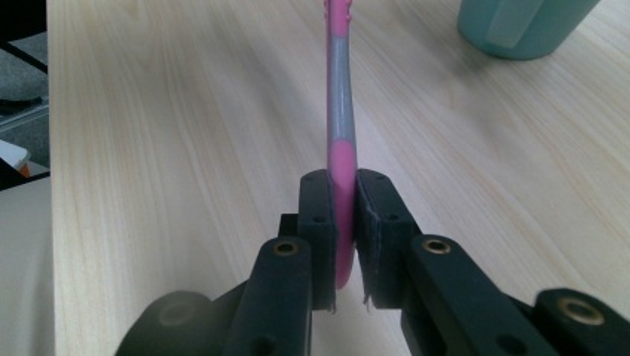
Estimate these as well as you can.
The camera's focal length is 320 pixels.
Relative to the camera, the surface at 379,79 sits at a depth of 21.2 centimetres.
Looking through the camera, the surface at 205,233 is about 17.0 centimetres away.
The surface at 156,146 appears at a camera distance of 20.0 centimetres.
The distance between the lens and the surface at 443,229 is 16.1 centimetres.
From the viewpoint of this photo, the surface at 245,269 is 15.9 centimetres away.
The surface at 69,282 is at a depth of 16.2 centimetres.
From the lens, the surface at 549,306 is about 5.3 centimetres away.
